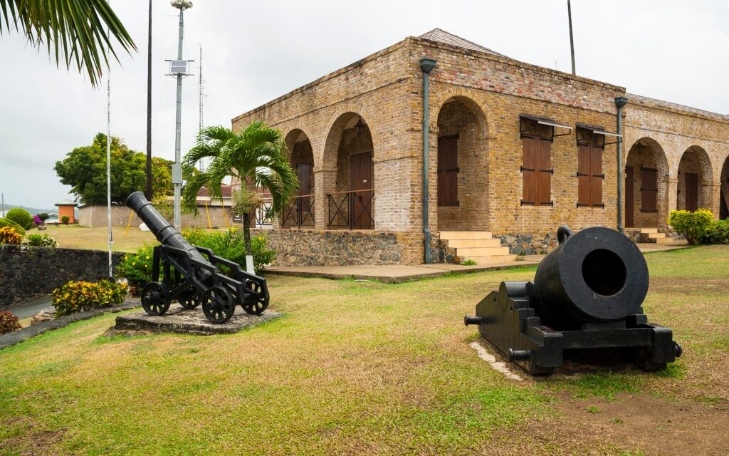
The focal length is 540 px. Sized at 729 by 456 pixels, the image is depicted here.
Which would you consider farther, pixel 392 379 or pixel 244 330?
pixel 244 330

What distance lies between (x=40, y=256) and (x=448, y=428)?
63.9 ft

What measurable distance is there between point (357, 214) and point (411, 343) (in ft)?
36.7

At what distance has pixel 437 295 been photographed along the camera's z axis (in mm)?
7984

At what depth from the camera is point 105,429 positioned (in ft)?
10.8

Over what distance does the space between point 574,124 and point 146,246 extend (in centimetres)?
1131

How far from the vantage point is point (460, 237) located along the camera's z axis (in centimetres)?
1241

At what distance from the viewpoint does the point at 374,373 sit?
4078mm

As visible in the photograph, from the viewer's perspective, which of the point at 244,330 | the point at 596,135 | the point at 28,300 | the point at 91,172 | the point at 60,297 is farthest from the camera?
the point at 91,172

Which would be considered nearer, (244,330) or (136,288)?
(244,330)

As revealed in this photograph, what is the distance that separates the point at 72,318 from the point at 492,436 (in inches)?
317

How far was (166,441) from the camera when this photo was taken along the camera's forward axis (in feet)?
10.1

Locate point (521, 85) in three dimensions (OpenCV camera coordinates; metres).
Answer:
(3.96, -3.60, 13.65)

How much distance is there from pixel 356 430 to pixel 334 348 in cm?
182

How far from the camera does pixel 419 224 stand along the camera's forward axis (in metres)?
11.9

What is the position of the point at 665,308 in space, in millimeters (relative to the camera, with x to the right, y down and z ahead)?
(3403, 912, 6105)

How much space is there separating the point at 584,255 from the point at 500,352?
49.7 inches

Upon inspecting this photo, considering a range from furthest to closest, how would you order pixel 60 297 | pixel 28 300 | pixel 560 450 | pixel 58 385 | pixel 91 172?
pixel 91 172, pixel 28 300, pixel 60 297, pixel 58 385, pixel 560 450

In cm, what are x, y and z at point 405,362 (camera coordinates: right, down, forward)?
(33, 108, 434)

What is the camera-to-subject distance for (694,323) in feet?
17.2

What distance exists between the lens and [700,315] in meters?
5.60

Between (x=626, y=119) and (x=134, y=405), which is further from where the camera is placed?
(x=626, y=119)

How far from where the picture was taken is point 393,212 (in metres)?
12.3
